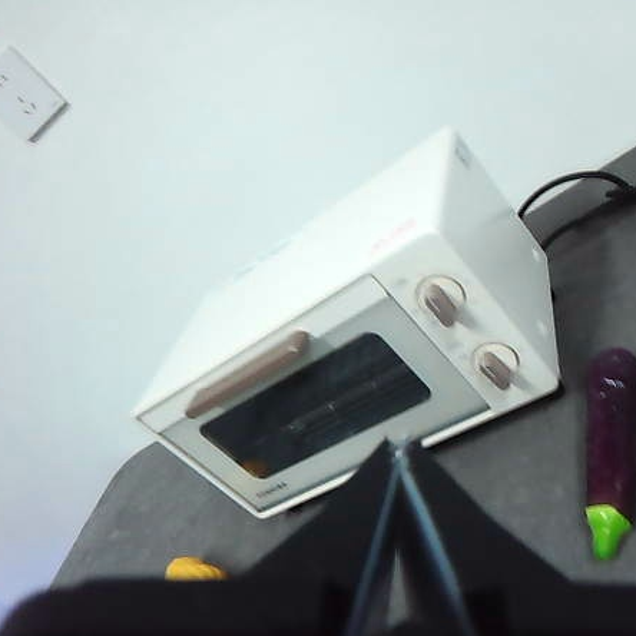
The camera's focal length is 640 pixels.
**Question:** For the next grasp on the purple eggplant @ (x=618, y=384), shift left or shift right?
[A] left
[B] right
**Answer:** B

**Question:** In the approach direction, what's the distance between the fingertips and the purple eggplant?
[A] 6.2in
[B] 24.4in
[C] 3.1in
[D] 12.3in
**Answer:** D

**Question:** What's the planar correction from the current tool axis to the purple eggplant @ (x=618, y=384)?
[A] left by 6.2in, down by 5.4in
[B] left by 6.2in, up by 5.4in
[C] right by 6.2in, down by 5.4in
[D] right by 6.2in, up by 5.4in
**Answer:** C

